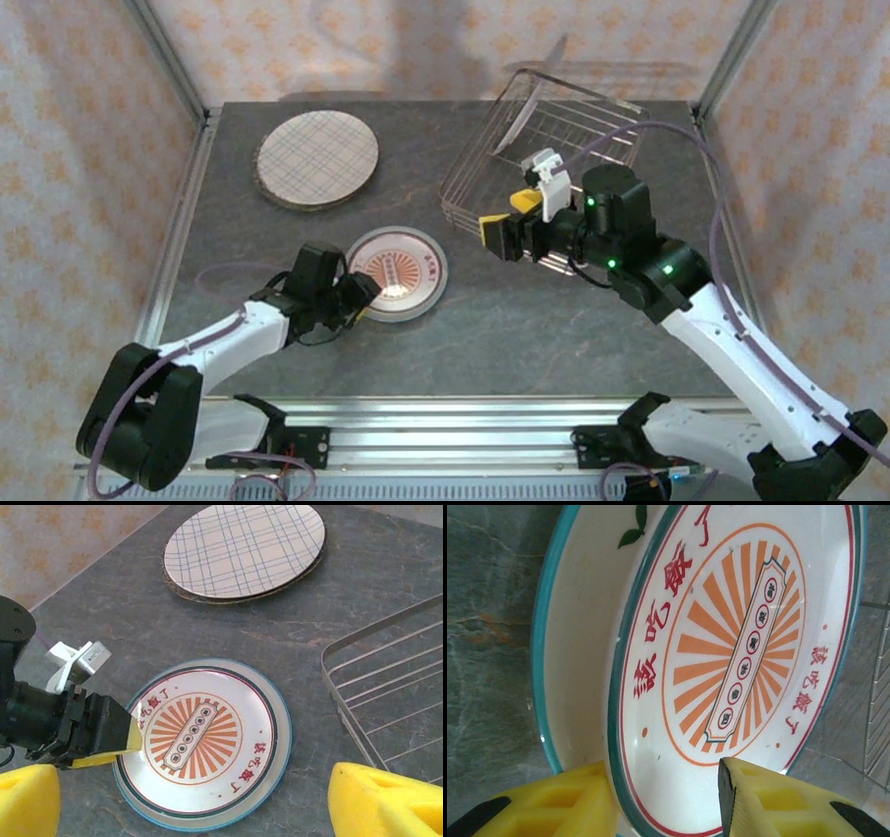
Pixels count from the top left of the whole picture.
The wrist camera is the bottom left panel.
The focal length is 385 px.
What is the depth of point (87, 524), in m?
0.780
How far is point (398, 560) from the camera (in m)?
0.541
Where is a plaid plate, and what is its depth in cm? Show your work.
Position in the image: (247, 547)
Edge pixels: (164, 567), (325, 529)
Size in pixels = √((325 − 164)² + (567 − 529)²) = 165 px
Real size ≈ 25.4 cm
Depth = focal length × real size ÷ size in pixels = 385 × 25.4 ÷ 165 = 59.3 cm
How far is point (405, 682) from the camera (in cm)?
42.5
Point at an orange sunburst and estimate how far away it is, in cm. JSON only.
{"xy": [203, 740], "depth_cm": 42.9}
